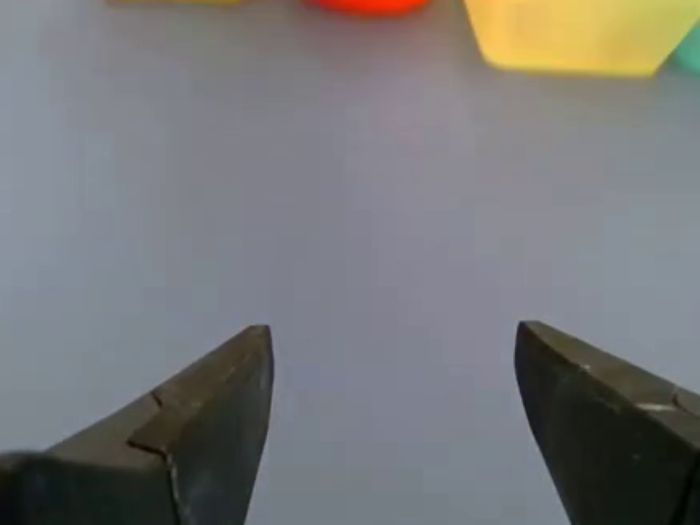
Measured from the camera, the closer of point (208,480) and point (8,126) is point (208,480).
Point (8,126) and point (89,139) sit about 41 mm from each other.
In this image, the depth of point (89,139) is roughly 249 mm.
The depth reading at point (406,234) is 228 mm.
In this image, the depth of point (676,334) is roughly 208 mm.
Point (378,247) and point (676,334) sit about 123 mm from each other.
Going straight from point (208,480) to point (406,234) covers 168 mm.
